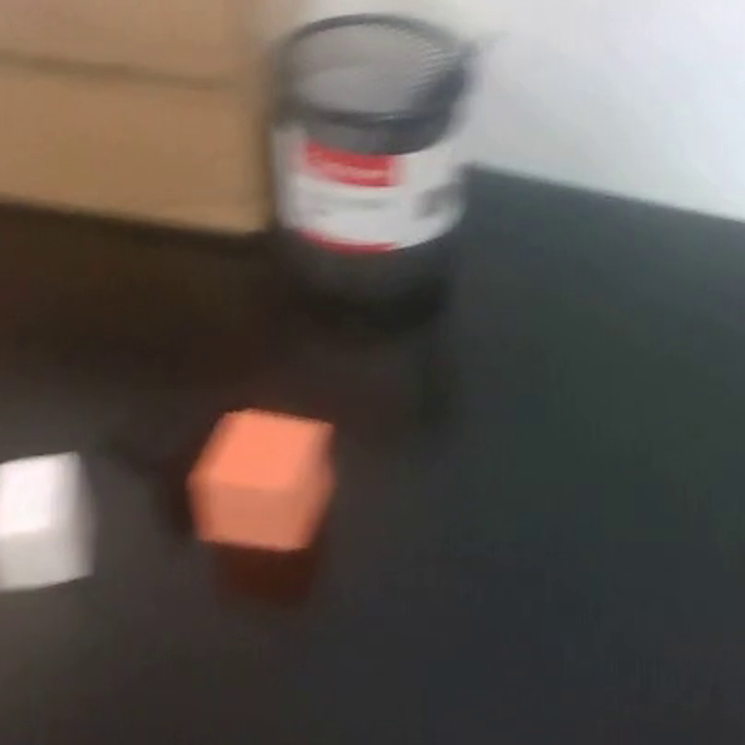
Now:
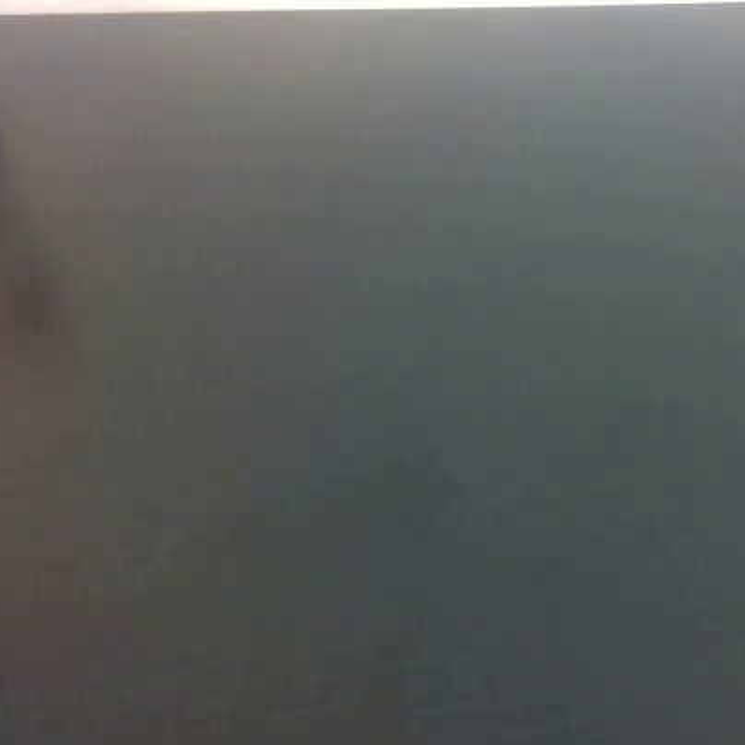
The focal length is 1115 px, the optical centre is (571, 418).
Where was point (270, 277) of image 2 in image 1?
[577, 577]
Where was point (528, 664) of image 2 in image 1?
out of view
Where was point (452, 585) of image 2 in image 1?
out of view
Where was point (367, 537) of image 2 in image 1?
out of view
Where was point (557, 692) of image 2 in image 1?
out of view
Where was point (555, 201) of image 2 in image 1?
out of view
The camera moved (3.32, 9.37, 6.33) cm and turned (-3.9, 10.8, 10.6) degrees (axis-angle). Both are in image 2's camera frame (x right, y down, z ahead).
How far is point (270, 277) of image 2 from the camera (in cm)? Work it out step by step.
In image 1: (577, 577)
Lens distortion: small
Corrected for the turn = (577, 577) rotated by (3.9, -10.8, -10.6) degrees = (389, 518)
Shift in y = 518 - 277 = 241 px
Pixels from centre = 518 - 418 = 100 px
Depth = (focal length * move down - pixels from centre * move ahead) / shift = (1115 * 9.37 - 100 * 6.33) / 241 = (10447.55 - 633) / 241 = 9814.55 / 241 = 40.7 cm
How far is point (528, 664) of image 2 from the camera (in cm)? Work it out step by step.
In image 1: out of view, so can't triangulate
Depth ≈ 28.8 cm
